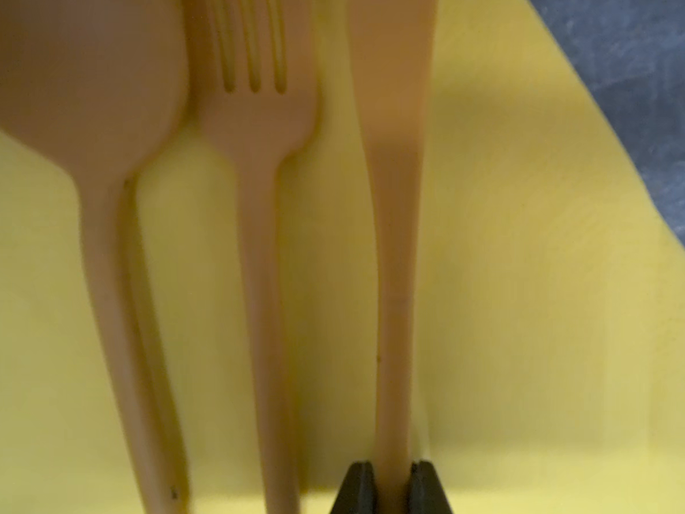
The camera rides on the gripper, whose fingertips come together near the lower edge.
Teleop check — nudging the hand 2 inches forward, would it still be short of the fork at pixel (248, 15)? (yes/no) no
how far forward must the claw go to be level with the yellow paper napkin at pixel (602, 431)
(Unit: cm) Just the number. 0.9
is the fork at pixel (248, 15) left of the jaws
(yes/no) yes
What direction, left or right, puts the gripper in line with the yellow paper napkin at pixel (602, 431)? right
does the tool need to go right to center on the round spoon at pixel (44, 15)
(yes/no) no
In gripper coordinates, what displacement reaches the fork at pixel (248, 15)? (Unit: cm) left 2.4, up 9.4, forward 1.8
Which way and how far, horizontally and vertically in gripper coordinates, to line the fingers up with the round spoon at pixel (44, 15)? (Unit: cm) left 5.4, up 9.3
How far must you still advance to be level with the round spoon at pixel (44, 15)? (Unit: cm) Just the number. 1.1
